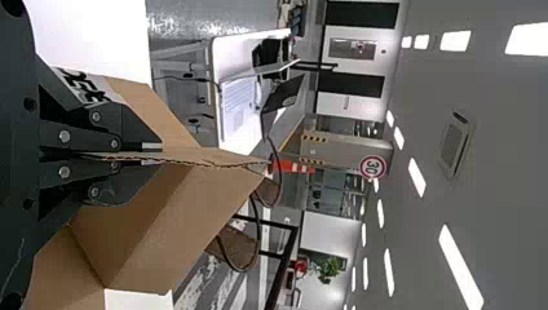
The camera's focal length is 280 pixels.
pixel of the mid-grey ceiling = (504, 194)
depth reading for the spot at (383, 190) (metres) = 8.0
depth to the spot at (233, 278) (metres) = 3.9
